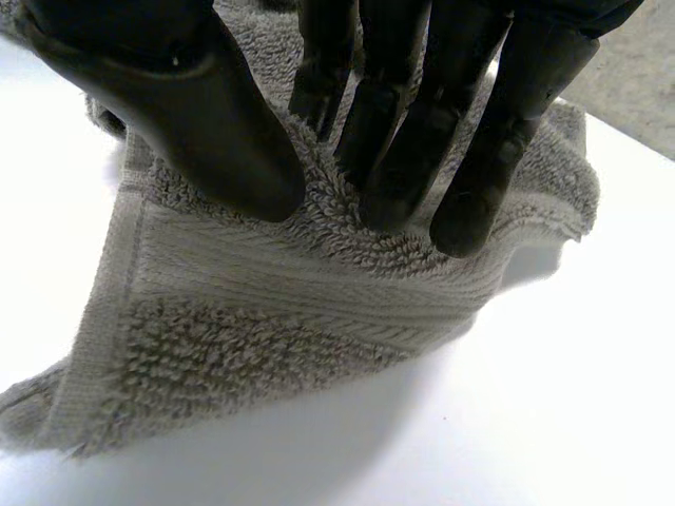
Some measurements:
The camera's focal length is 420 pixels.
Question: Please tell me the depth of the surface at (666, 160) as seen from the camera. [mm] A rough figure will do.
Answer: 545 millimeters.

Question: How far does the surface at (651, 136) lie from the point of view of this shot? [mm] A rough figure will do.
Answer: 575 millimeters.

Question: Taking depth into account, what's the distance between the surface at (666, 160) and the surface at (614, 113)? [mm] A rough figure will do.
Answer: 99 millimeters.

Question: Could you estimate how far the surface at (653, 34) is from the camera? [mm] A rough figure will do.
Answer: 541 millimeters.

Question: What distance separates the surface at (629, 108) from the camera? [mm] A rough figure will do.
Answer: 581 millimeters.

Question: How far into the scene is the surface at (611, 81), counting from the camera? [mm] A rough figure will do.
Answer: 584 millimeters.

